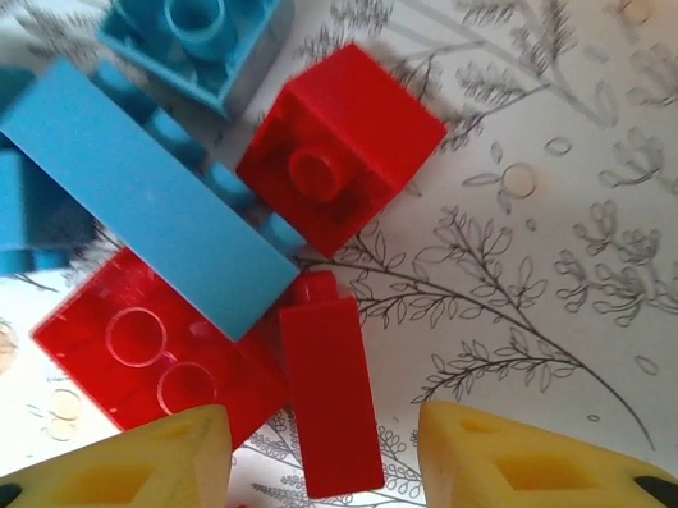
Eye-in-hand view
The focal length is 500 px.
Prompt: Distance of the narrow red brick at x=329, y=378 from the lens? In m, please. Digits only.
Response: 0.097

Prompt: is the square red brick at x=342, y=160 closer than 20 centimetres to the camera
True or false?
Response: True.

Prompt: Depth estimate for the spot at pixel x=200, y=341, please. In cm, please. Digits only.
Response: 10.6

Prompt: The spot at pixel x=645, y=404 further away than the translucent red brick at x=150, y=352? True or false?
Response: True.

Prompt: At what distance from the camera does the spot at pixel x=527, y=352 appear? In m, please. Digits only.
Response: 0.132

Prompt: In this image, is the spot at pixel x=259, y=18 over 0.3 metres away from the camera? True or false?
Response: False.

